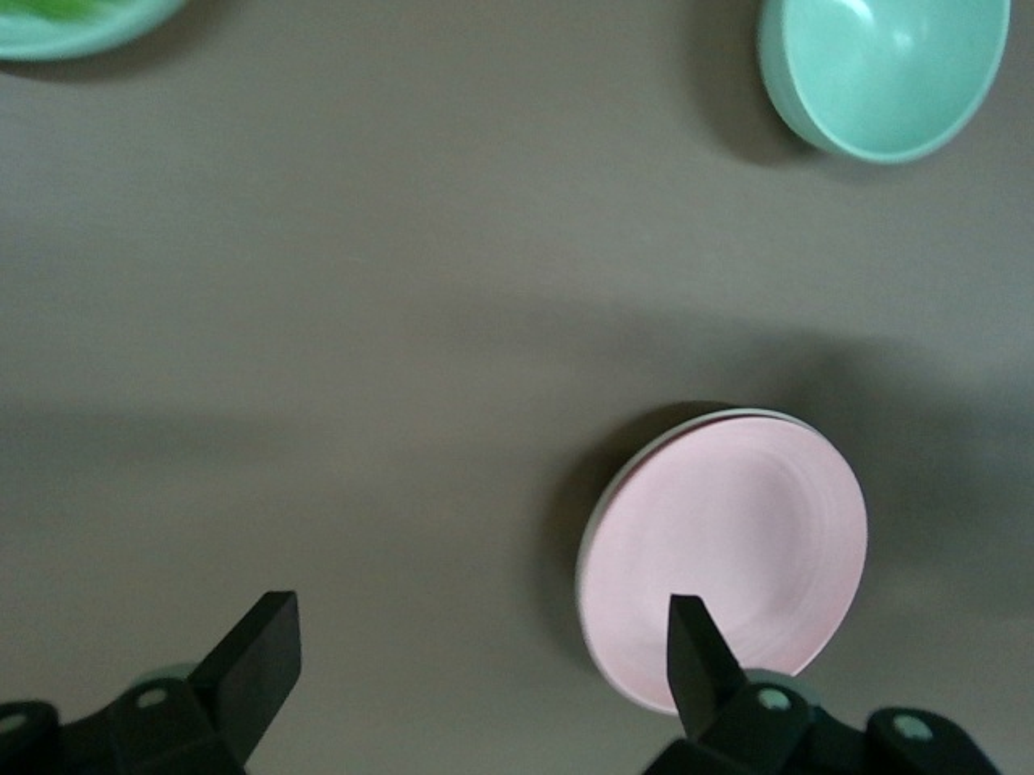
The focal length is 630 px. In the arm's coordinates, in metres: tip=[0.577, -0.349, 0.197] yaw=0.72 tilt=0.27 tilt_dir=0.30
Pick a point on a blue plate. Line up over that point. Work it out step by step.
Blue plate: pixel (29, 39)
Spot straight below the gripper: (418, 445)
Offset right in the image: about -0.147 m
Offset up in the image: about 0.189 m
Image right, in the arm's axes = (cos(yaw), sin(yaw)) = (cos(0.72), sin(0.72)) = (0.752, 0.659)
Image up, in the arm's axes = (-sin(yaw), cos(yaw)) = (-0.659, 0.752)
Move = offset right * image right + offset up * image up = -0.147 * (0.752, 0.659) + 0.189 * (-0.659, 0.752) = (-0.235, 0.045) m
Goal = tip + move = (0.577, -0.349) + (-0.235, 0.045) = (0.342, -0.304) m
Distance to move = sqrt((-0.235)^2 + 0.045^2) = 0.239 m
Lined up before the move (within 0.02 m)? 0.239 >= 0.02, so no
